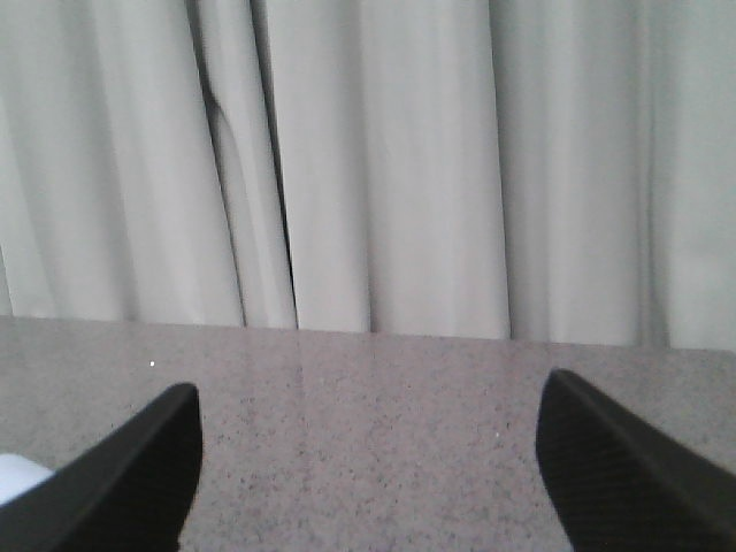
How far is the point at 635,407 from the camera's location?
48.9 centimetres

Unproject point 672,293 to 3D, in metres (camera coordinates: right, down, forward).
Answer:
(0.321, 0.032, 0.607)

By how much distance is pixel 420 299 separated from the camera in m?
0.687

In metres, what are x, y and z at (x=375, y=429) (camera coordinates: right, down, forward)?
(0.003, 0.141, 0.479)

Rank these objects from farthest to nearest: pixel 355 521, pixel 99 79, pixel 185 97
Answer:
pixel 99 79
pixel 185 97
pixel 355 521

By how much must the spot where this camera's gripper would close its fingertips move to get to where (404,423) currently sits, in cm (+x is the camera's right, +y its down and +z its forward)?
(2.7, 10.6, 36.7)

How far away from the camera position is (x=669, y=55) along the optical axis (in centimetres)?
55.0

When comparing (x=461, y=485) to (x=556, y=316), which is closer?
(x=461, y=485)

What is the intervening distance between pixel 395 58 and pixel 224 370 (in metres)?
0.392

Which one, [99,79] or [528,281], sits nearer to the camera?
[528,281]

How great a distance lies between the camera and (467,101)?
0.595 m

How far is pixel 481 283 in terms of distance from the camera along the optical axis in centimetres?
64.0

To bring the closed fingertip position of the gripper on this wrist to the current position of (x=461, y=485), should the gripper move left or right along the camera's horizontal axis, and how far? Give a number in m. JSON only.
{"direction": "right", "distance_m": 0.063}

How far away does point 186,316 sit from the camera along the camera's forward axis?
0.764 m

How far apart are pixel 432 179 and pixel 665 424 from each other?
335mm

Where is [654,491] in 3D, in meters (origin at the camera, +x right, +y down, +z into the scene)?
(0.037, 0.030, 0.074)

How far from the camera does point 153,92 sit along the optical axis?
2.258ft

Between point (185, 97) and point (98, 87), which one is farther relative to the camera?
point (98, 87)

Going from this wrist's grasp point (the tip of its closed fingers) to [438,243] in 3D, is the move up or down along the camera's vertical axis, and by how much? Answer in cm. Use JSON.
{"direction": "up", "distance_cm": 5.6}

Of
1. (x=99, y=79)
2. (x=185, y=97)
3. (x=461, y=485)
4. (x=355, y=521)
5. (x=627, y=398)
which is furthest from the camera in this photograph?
(x=99, y=79)

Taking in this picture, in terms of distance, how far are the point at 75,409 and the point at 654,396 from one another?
539 millimetres

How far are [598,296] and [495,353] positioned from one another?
5.10 inches

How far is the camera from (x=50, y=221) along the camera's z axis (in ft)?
2.491

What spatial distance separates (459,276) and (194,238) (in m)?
0.341

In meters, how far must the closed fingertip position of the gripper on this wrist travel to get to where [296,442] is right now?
0.373

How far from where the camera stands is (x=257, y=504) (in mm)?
394

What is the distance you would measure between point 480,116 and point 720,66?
22.6 cm
